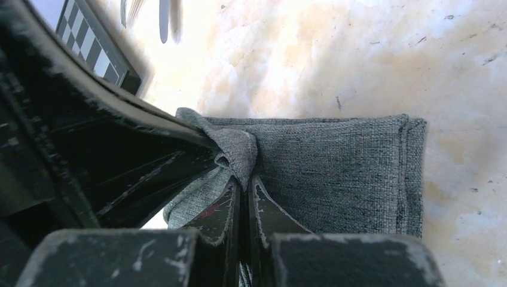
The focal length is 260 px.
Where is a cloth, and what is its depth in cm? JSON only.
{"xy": [336, 167], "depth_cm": 11.9}
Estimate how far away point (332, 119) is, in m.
0.133
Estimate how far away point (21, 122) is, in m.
0.066
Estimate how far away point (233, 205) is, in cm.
9.8
